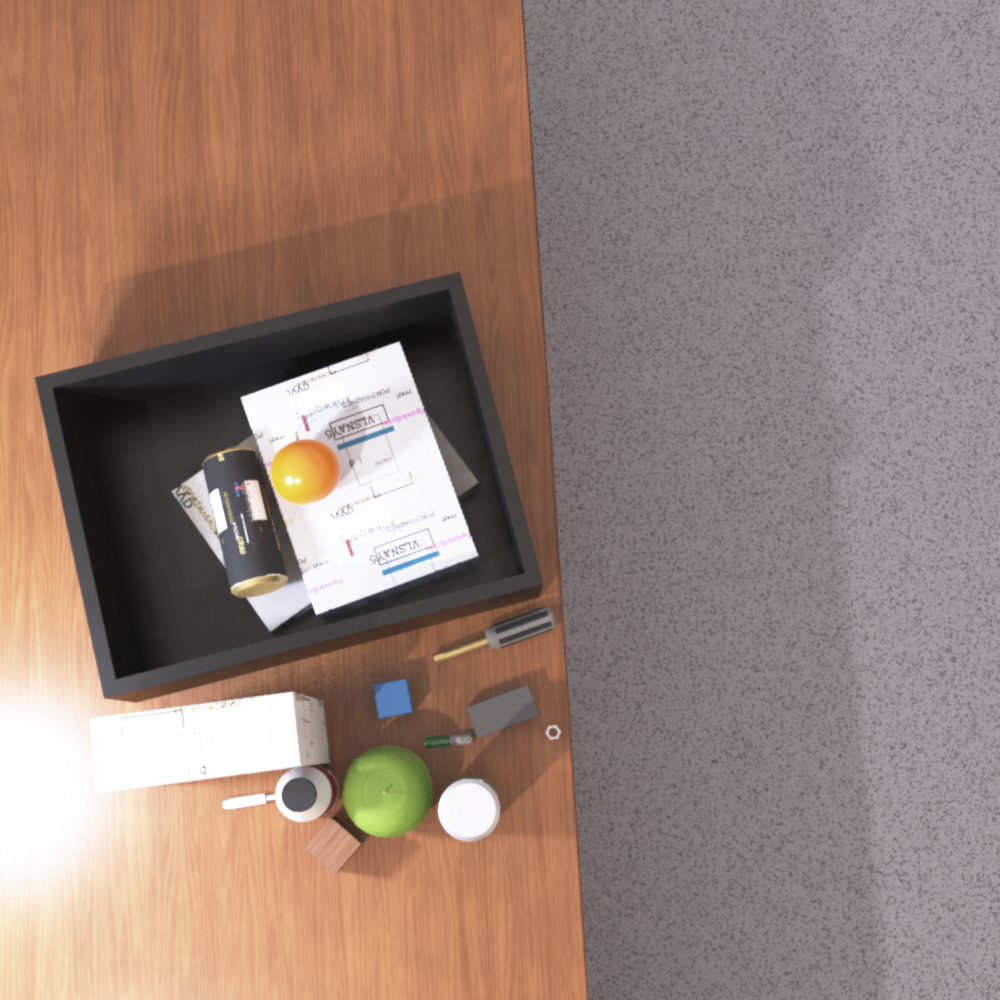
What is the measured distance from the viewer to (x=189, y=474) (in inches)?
56.74

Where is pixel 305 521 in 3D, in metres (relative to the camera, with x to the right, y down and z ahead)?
(-0.182, 0.020, 1.373)

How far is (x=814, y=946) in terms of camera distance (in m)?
1.964

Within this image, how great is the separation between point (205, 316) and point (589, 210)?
0.823 m

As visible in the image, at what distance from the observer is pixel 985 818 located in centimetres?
199.3

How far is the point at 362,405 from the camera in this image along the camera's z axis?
4.566 feet

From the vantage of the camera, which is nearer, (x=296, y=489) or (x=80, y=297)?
(x=296, y=489)

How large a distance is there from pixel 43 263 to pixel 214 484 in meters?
0.322

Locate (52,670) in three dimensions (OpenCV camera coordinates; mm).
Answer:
(-431, 164, 1411)

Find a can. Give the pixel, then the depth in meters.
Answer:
(244,522), 1.342 meters

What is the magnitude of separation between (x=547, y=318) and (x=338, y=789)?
0.922 meters

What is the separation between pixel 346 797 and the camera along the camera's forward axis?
133.6cm

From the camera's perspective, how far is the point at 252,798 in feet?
4.540

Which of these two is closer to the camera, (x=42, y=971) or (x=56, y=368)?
(x=42, y=971)

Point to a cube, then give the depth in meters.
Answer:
(393, 698), 1.377 meters

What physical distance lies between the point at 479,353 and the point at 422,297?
77 mm

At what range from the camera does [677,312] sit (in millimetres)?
2110

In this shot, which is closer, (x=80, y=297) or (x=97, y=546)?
(x=97, y=546)

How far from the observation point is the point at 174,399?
4.770 ft
